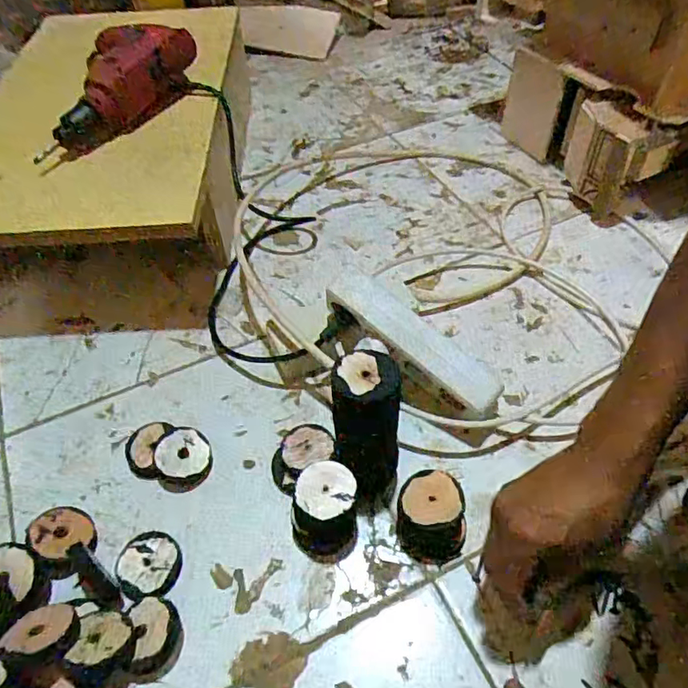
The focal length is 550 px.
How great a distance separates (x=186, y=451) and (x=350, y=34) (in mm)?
899

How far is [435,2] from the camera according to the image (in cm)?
109.8

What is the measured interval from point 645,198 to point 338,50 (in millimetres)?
617

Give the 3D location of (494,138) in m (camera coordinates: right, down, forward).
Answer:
(0.226, -0.307, 0.827)

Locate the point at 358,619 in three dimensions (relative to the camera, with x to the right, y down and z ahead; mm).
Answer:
(11, 214, 429)

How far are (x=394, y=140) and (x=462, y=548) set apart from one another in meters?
0.62

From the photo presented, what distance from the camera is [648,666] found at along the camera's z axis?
0.40 metres

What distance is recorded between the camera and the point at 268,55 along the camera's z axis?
3.321 ft

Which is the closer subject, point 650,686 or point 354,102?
point 650,686

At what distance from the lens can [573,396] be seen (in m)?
0.54

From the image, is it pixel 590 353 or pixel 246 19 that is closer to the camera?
pixel 590 353

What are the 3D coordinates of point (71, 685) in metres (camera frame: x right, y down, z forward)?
(-0.190, 0.237, 0.385)

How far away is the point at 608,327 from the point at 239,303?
40.7cm

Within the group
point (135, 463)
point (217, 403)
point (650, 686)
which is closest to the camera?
point (650, 686)

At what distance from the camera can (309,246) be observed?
0.70 m

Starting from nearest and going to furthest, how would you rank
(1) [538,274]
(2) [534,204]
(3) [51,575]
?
(3) [51,575] → (1) [538,274] → (2) [534,204]

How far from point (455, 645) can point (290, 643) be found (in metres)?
0.12

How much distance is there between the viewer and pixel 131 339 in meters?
0.61

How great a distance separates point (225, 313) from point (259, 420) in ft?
0.48

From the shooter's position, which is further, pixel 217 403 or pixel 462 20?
pixel 462 20

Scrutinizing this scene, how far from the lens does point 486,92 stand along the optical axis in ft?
3.02

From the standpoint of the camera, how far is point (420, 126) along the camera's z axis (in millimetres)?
870

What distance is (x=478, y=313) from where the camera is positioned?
2.026 ft
